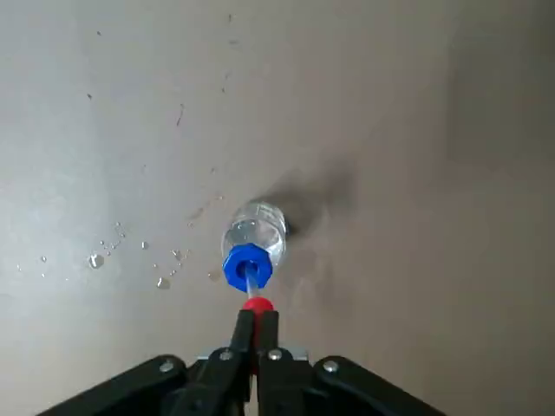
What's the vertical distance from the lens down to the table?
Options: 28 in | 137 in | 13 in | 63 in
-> 13 in
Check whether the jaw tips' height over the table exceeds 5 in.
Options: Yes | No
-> Yes
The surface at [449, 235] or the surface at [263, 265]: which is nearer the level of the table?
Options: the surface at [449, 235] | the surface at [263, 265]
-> the surface at [449, 235]
